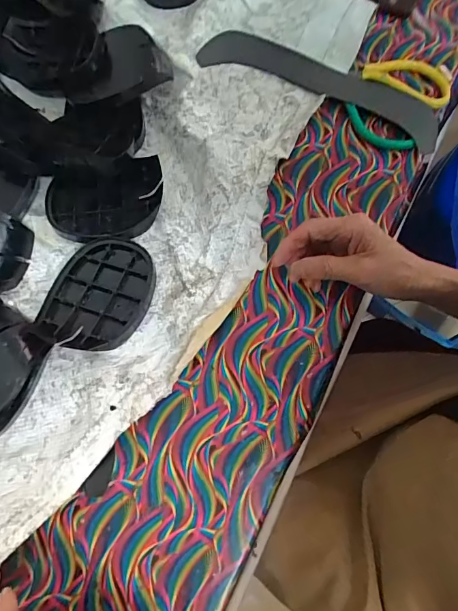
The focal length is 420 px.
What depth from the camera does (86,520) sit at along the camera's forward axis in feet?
1.21

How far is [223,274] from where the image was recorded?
43.6 cm

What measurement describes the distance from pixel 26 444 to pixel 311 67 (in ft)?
1.73

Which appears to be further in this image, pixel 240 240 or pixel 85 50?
pixel 85 50

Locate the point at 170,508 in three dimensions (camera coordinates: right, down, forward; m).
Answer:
(-0.051, 0.178, 0.370)

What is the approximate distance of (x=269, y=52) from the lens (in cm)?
52.5

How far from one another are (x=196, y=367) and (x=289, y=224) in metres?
0.18

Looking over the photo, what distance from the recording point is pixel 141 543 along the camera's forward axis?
0.36 m

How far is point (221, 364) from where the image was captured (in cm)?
40.8

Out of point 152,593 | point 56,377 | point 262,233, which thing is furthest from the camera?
point 262,233

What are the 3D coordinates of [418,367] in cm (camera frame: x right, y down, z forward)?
(24.3, 7.9, 54.2)

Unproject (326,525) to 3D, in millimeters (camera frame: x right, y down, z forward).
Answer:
(102, 231, 443)

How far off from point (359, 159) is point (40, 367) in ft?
1.33

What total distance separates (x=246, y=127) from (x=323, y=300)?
230mm

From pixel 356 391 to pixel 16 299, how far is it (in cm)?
40.3

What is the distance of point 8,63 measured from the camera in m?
0.48

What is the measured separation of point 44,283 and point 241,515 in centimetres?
29.4

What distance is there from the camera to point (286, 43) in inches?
20.32

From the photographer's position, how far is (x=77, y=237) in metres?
0.43

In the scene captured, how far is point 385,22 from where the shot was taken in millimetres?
556

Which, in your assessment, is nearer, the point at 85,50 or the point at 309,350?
the point at 309,350

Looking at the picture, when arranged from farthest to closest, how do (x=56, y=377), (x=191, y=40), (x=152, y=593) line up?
(x=191, y=40), (x=56, y=377), (x=152, y=593)
